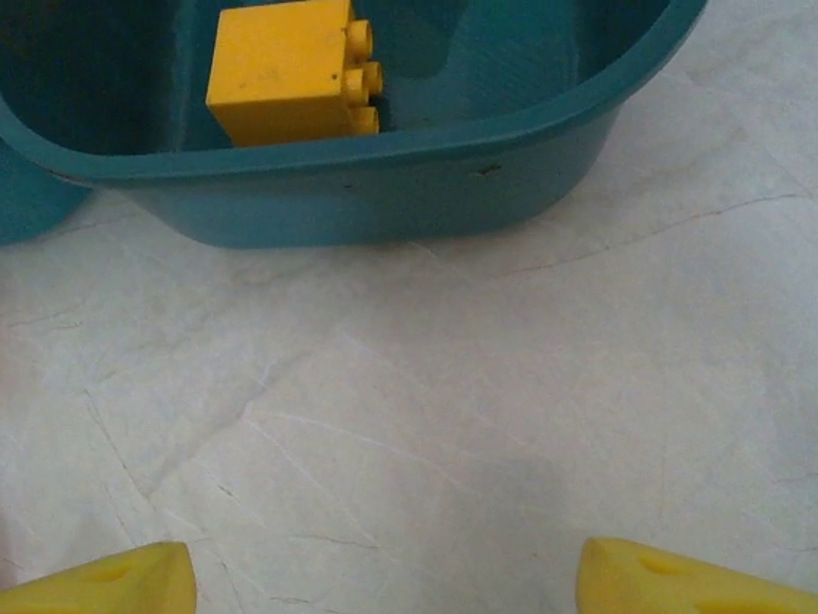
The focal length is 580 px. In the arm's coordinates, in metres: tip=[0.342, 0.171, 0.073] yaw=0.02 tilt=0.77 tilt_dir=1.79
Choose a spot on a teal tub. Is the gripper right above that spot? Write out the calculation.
Teal tub: pixel (506, 91)
Going straight down, the gripper lands at: (429, 554)
Error right in the picture: about 0.031 m
Error up in the picture: about 0.134 m
Picture right, in the arm's axes = (cos(yaw), sin(yaw)) = (cos(0.02), sin(0.02)) = (1.000, 0.020)
Picture up, in the arm's axes = (-sin(yaw), cos(yaw)) = (-0.020, 1.000)
Move = error right * picture right + error up * picture up = 0.031 * (1.000, 0.020) + 0.134 * (-0.020, 1.000) = (0.028, 0.135) m
New position = tip + move = (0.342, 0.171) + (0.028, 0.135) = (0.370, 0.306) m
Length of the move = sqrt(0.028^2 + 0.135^2) = 0.138 m
Lined up (within 0.02 m)? 0.138 >= 0.02, so no
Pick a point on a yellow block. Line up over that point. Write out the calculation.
Yellow block: pixel (295, 76)
Going straight down, the gripper lands at: (429, 554)
Error right in the picture: about -0.026 m
Error up in the picture: about 0.122 m
Picture right, in the arm's axes = (cos(yaw), sin(yaw)) = (cos(0.02), sin(0.02)) = (1.000, 0.020)
Picture up, in the arm's axes = (-sin(yaw), cos(yaw)) = (-0.020, 1.000)
Move = error right * picture right + error up * picture up = -0.026 * (1.000, 0.020) + 0.122 * (-0.020, 1.000) = (-0.028, 0.121) m
New position = tip + move = (0.342, 0.171) + (-0.028, 0.121) = (0.314, 0.292) m
Length of the move = sqrt((-0.028)^2 + 0.121^2) = 0.124 m
Lined up already (within 0.02 m)? 0.124 >= 0.02, so no
